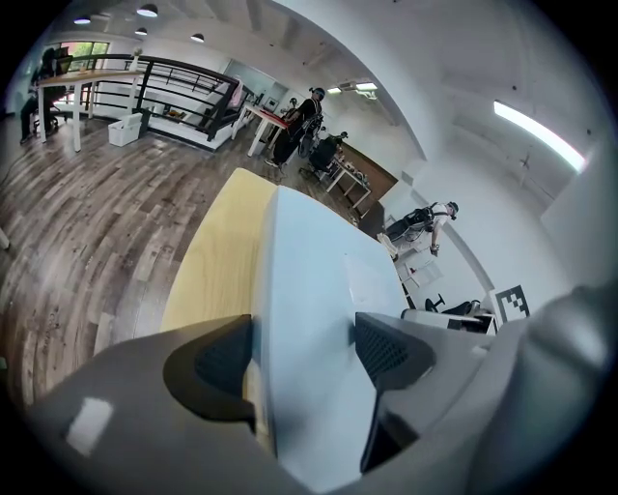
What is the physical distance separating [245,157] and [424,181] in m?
3.744

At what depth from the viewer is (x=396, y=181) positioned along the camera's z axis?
3.442m

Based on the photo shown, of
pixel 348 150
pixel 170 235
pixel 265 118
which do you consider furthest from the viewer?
pixel 348 150

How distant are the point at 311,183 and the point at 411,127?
8.176 feet

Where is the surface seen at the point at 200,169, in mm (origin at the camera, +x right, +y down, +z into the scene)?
(-1199, -867, 1345)

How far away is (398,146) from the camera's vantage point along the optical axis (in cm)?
341.1

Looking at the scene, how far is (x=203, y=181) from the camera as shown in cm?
127.6

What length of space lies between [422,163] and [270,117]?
3336 mm

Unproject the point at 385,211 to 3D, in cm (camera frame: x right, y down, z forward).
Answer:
(202.7, -86.3, 335.4)

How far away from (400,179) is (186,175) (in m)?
4.206

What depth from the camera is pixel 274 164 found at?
8.766ft

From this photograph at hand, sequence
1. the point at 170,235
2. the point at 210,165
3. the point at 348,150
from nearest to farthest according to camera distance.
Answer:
the point at 170,235
the point at 210,165
the point at 348,150

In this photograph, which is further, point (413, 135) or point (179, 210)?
point (413, 135)

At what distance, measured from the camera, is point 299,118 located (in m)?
2.136

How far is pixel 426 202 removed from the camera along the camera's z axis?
2577 millimetres

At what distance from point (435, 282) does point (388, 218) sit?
1.583 metres

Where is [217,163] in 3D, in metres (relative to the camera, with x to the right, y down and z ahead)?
(-1.155, -1.078, 1.609)

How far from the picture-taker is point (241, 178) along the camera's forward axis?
0.309 metres

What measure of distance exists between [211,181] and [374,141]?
17.194 feet

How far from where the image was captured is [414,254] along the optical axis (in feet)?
8.808

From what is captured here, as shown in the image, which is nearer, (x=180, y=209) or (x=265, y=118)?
(x=180, y=209)

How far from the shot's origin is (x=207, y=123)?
1683 millimetres
